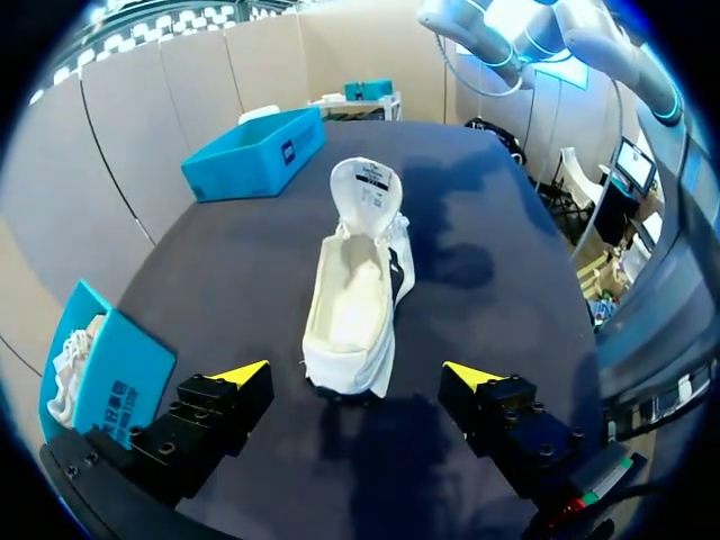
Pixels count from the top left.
closest to cam between the surface at x=315, y=162 and the surface at x=441, y=324?
the surface at x=441, y=324
The surface at x=242, y=200 — depth?
53.1 centimeters
Which one is more in the foreground, the surface at x=532, y=338 or the surface at x=219, y=192?
the surface at x=532, y=338
Judging by depth only, is the surface at x=228, y=302 nearer to the viewer than the surface at x=438, y=83?
yep
How long would a straight line from the surface at x=315, y=162 to the surface at x=438, y=83 be?
191.1 centimeters
